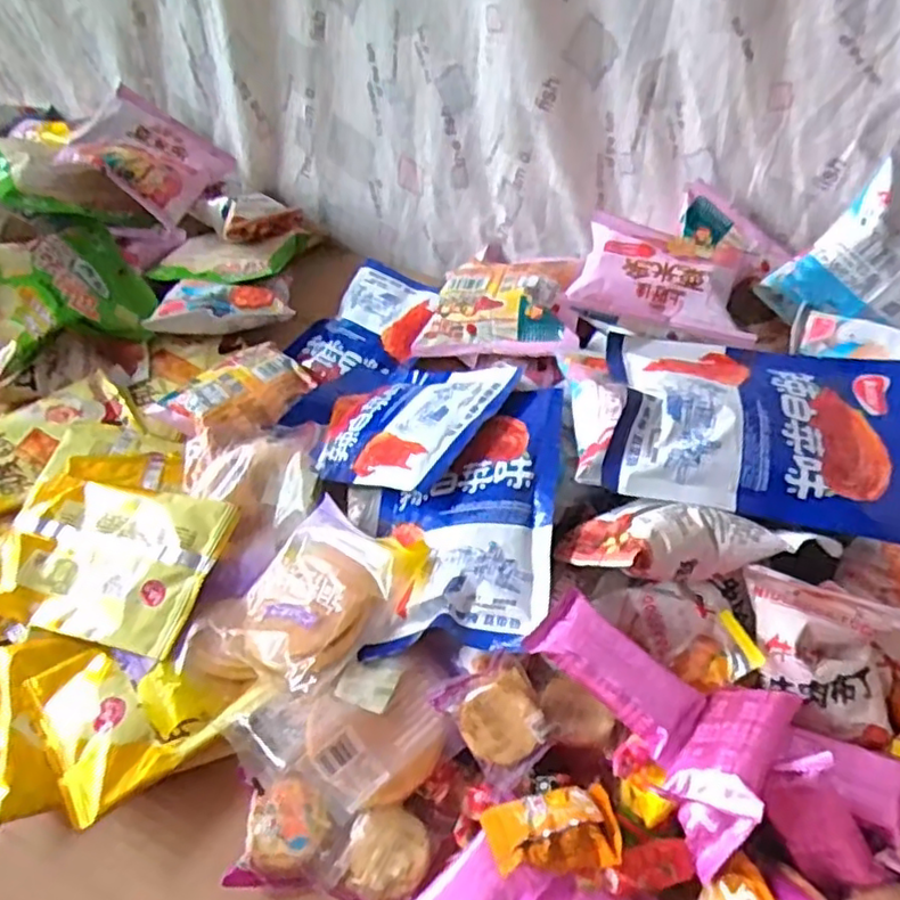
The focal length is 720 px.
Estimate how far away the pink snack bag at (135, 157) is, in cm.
65.8
